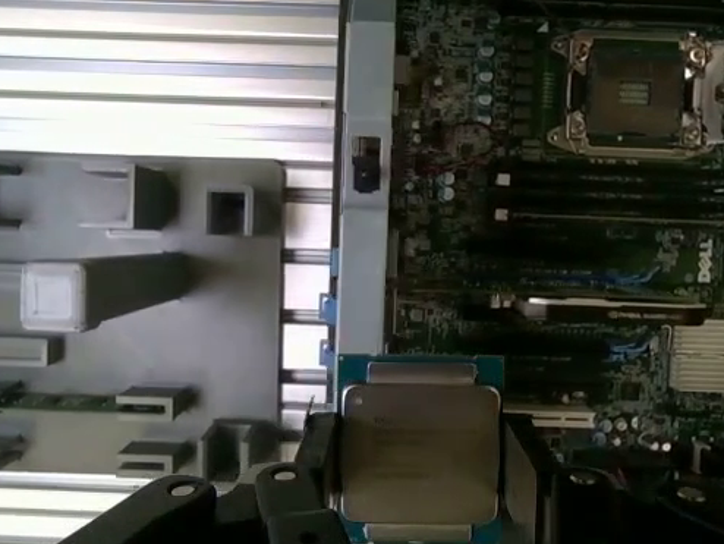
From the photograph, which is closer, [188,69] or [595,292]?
[595,292]

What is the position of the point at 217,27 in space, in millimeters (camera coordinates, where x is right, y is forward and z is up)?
(-93, 370, 158)

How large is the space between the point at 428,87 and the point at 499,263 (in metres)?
0.115

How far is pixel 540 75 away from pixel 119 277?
0.263 m

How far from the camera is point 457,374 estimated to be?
162mm

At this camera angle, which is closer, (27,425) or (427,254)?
(427,254)

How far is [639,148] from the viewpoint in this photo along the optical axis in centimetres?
34.5

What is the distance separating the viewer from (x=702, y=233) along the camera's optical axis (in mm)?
350

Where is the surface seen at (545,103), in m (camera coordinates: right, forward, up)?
(0.112, 0.346, 0.102)

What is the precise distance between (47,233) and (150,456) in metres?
0.157

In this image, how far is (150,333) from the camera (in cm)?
37.8

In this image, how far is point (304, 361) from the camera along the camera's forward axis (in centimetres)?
38.2

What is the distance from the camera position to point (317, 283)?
1.240 feet

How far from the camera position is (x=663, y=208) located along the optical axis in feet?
1.142

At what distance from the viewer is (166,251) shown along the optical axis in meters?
0.374

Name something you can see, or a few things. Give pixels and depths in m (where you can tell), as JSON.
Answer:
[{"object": "finned heatsink", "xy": [710, 355], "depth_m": 0.348}, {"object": "cpu", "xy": [418, 449], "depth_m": 0.157}, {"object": "grey tray", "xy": [112, 324]}]

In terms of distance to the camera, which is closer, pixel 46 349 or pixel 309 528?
pixel 309 528

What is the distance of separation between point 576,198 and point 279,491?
0.291 m
